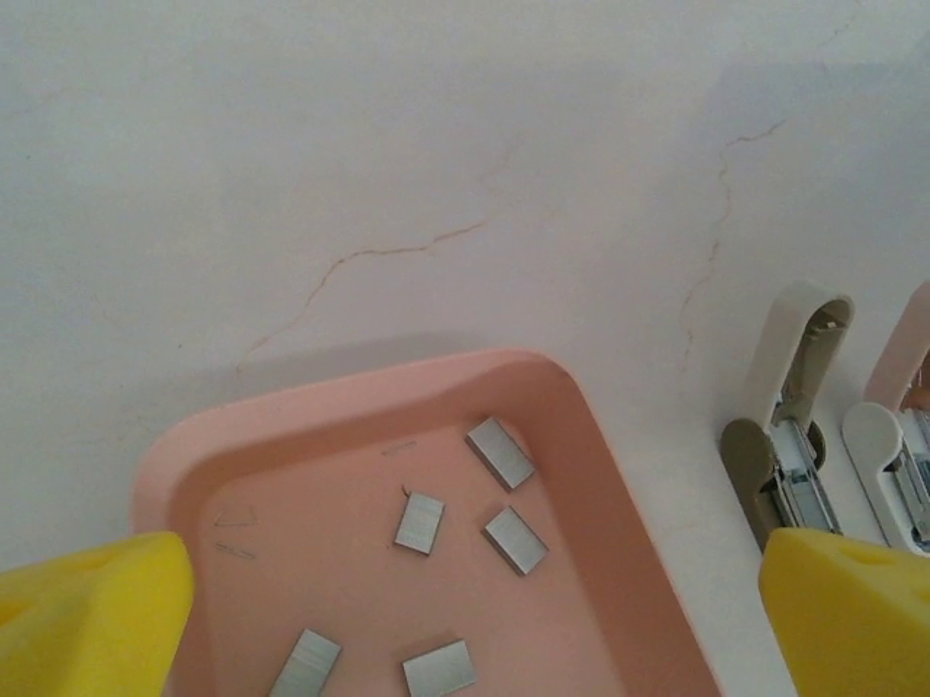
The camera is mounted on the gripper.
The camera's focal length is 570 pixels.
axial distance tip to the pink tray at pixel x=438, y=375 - 9 centimeters.
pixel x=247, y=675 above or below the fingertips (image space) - Below.
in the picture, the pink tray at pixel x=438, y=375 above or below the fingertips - Above.
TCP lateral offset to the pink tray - 1 centimeter to the left.
